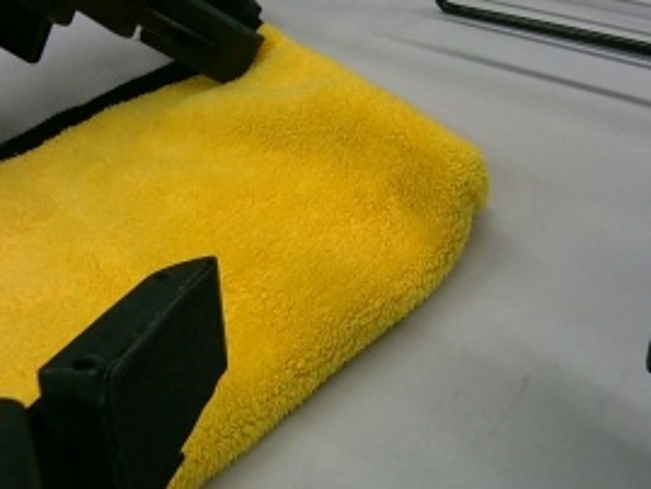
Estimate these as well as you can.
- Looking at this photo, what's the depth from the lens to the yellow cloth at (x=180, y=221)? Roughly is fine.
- around 176 mm
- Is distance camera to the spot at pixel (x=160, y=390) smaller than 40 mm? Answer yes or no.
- no
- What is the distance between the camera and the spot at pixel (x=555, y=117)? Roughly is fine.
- around 177 mm
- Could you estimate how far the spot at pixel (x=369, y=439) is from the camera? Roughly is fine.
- around 131 mm
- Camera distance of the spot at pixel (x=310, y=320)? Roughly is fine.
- around 144 mm
